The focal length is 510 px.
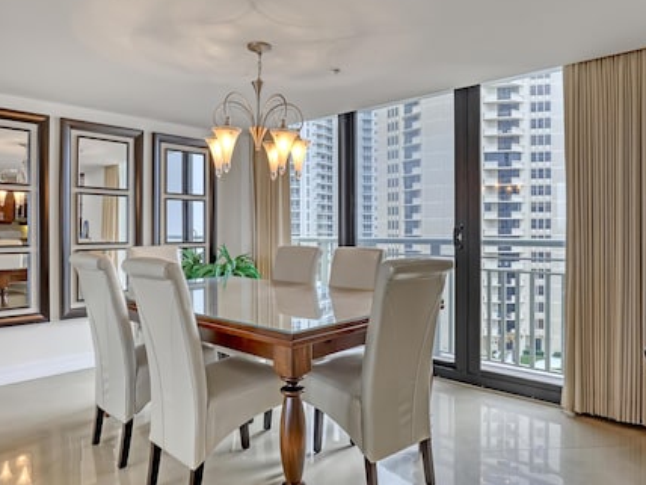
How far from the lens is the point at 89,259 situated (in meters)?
2.62

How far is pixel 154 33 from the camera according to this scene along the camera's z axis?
275cm

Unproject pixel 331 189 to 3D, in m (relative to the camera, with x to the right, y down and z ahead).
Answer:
(0.09, -0.53, 5.11)

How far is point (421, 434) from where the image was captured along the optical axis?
2.38m

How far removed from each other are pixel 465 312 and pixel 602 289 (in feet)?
3.34

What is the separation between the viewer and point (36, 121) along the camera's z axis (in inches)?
166

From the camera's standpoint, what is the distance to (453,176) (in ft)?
13.4

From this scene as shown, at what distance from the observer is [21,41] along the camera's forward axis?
291 centimetres

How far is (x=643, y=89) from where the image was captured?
9.93ft

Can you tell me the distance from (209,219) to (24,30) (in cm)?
292

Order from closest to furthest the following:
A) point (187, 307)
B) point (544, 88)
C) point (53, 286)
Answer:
point (187, 307), point (544, 88), point (53, 286)

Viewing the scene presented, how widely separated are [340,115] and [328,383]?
3072mm

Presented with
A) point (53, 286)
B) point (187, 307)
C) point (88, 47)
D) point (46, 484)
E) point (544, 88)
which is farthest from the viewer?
point (53, 286)

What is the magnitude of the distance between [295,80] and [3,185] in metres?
2.45

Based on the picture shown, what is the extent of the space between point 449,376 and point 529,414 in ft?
2.73

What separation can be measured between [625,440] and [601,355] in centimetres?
51

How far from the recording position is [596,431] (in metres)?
3.10

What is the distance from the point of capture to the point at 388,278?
6.71 ft

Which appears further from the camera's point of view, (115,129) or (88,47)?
(115,129)

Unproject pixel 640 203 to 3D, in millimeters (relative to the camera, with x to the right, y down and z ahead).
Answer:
(1916, -238, 3082)

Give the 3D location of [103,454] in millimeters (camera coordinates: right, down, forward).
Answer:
(-1190, 1144, 2834)

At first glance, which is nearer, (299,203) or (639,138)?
(639,138)

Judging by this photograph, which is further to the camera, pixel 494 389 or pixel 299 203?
pixel 299 203
